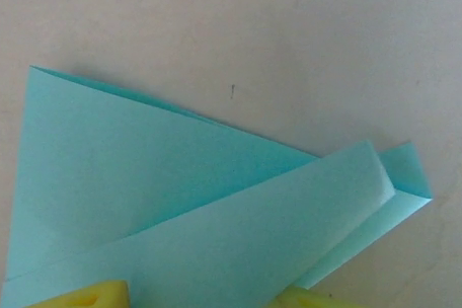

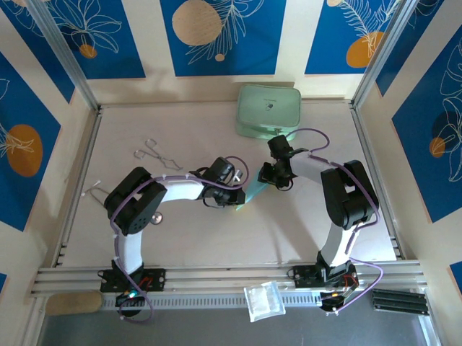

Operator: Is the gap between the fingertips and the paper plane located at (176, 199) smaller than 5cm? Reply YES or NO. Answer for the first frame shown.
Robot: YES
